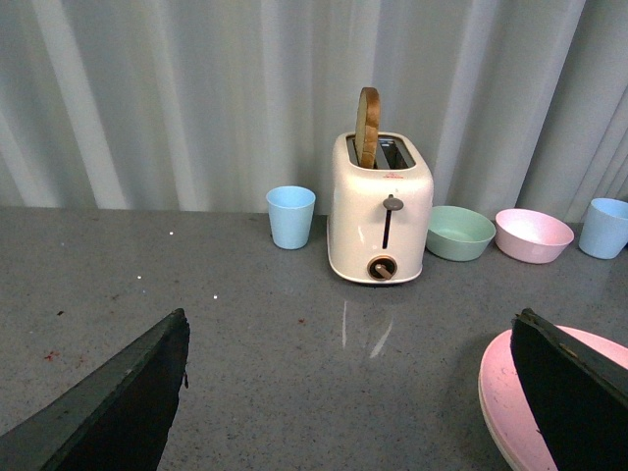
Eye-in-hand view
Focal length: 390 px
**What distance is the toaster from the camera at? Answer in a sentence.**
The image puts the toaster at a depth of 49.1 centimeters.

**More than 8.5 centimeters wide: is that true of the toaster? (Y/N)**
Y

